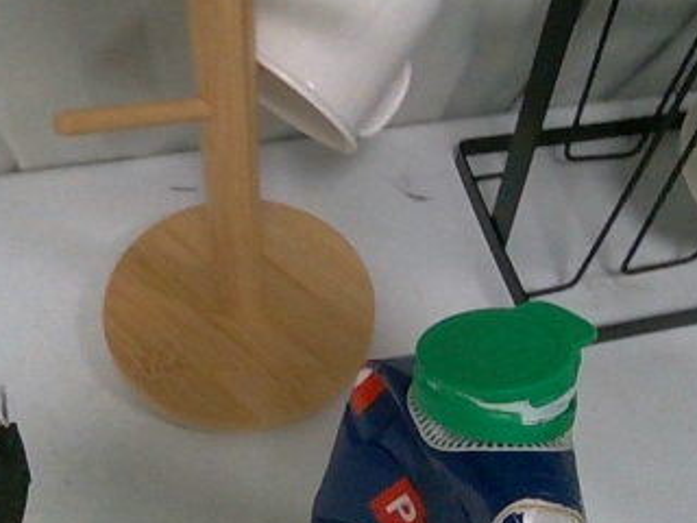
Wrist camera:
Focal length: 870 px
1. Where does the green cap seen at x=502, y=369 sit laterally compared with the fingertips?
right: 30mm
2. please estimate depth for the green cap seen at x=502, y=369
158mm
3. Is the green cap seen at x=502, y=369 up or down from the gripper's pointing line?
down
